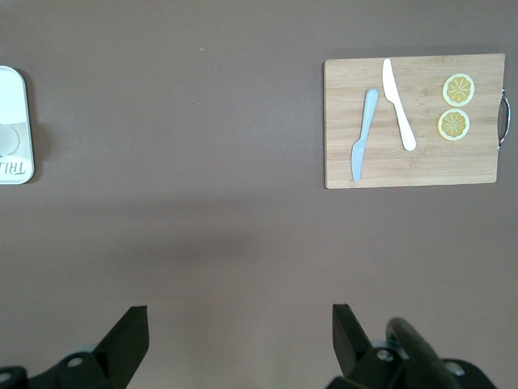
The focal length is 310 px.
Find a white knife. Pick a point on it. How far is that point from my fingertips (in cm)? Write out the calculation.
Where the fingertips would meet: pixel (240, 309), depth ≈ 16.4 cm
White knife: pixel (389, 83), depth ≈ 57.8 cm
Ahead = object depth - fingertip depth = 57.8 - 16.4 = 41.4 cm
Right of the fingertips ≈ 25.0 cm
Down from the fingertips ≈ -26.9 cm
Total distance = √(ahead² + right² + down²) = √(41.4² + 25.0² + (-26.9)²) = 55.3 cm
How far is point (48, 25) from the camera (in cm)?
57.6
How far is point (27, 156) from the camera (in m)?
0.605
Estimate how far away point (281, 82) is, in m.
0.590
